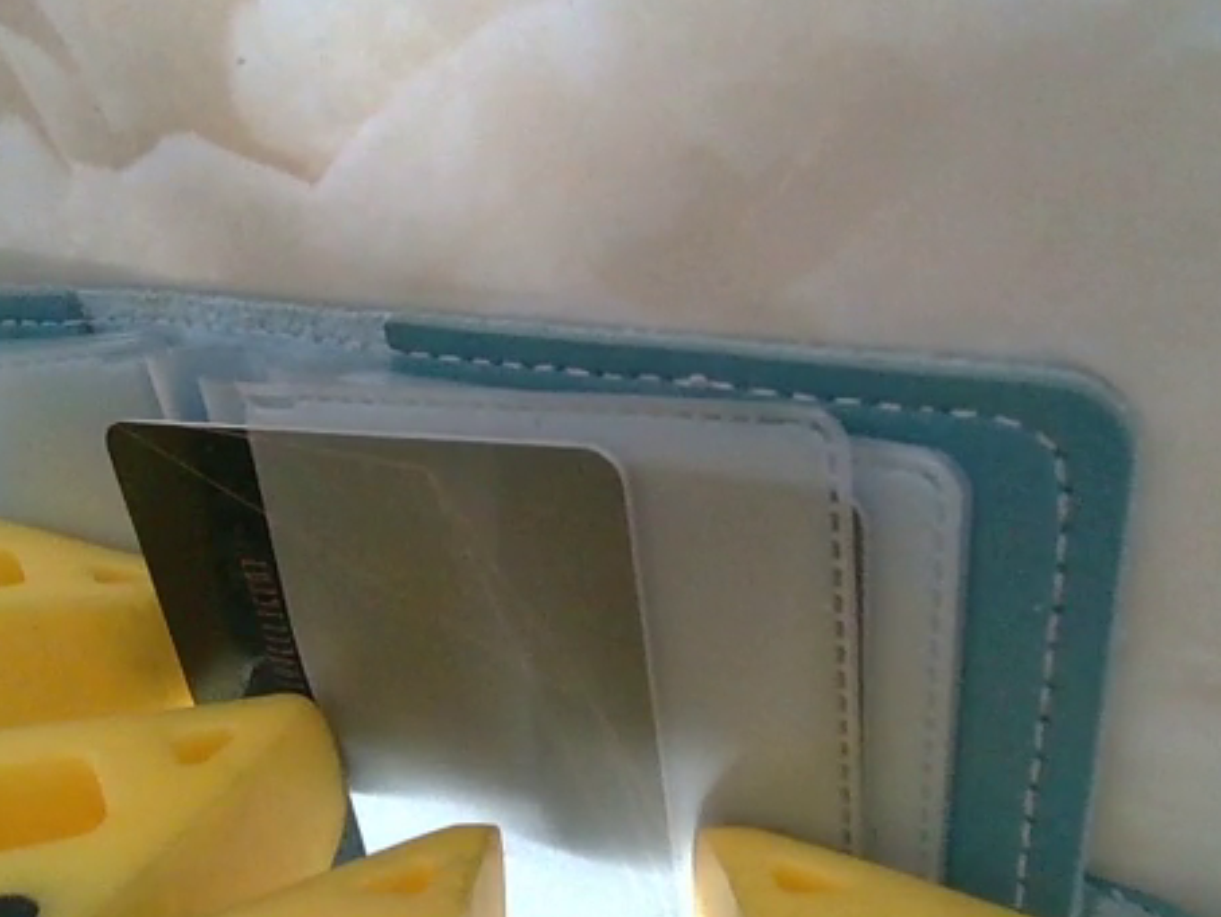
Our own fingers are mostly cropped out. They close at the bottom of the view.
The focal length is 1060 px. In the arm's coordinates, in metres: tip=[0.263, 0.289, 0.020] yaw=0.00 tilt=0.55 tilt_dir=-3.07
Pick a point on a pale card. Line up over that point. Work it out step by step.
Pale card: at (469, 625)
Going straight down, the gripper lands at: (627, 847)
Error right in the picture ~ -0.014 m
Error up in the picture ~ 0.020 m
Picture right, in the arm's axes = (cos(yaw), sin(yaw)) = (cos(0.00), sin(0.00)) = (1.000, 0.000)
Picture up, in the arm's axes = (-sin(yaw), cos(yaw)) = (0.000, 1.000)
Move = error right * picture right + error up * picture up = -0.014 * (1.000, 0.000) + 0.020 * (0.000, 1.000) = (-0.014, 0.020) m
New position = tip + move = (0.263, 0.289) + (-0.014, 0.020) = (0.249, 0.309) m
Length of the move = sqrt((-0.014)**2 + 0.020**2) = 0.024 m
Already lined up (within 0.02 m)? 0.024 >= 0.02, so no
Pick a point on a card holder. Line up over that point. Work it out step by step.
Card holder: at (1036, 625)
Going straight down, the gripper lands at: (627, 847)
Error right in the picture ~ 0.029 m
Error up in the picture ~ 0.031 m
Picture right, in the arm's axes = (cos(yaw), sin(yaw)) = (cos(0.00), sin(0.00)) = (1.000, 0.000)
Picture up, in the arm's axes = (-sin(yaw), cos(yaw)) = (0.000, 1.000)
Move = error right * picture right + error up * picture up = 0.029 * (1.000, 0.000) + 0.031 * (0.000, 1.000) = (0.029, 0.031) m
New position = tip + move = (0.263, 0.289) + (0.029, 0.031) = (0.292, 0.320) m
Length of the move = sqrt(0.029**2 + 0.031**2) = 0.042 m
Already lined up (within 0.02 m)? 0.042 >= 0.02, so no
